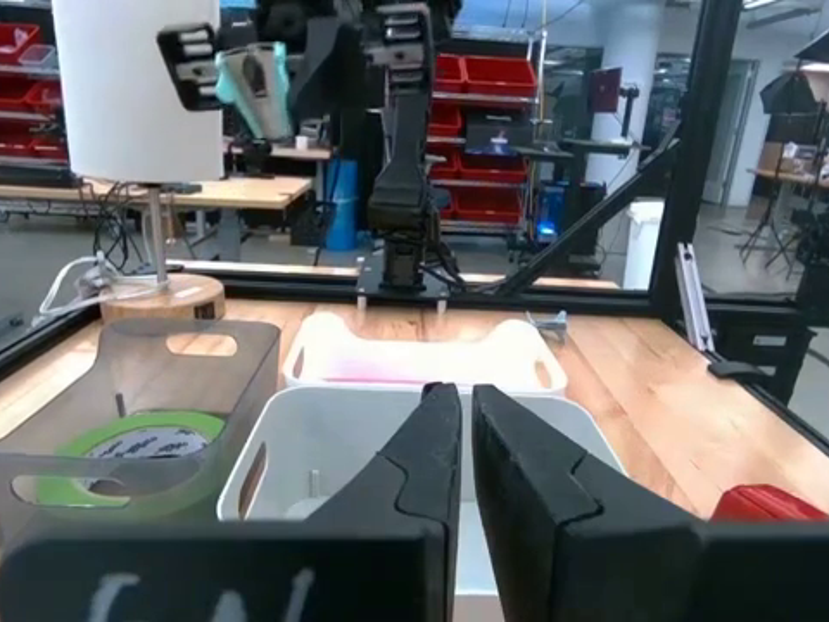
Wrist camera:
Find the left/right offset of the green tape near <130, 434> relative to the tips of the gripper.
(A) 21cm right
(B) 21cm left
(B)
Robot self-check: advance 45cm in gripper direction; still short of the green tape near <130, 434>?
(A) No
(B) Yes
(A)
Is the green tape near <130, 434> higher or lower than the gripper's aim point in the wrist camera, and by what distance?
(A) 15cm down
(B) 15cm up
(A)
